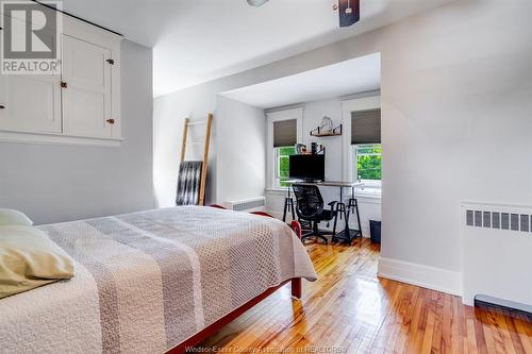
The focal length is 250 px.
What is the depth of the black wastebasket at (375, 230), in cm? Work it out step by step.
Endpoints: (375, 220), (375, 243)
Real size: about 33.6 cm
Apparent size = 243 - 220 = 23 px
Depth = focal length * real size / apparent size = 250 * 33.6 / 23 = 365.2 cm
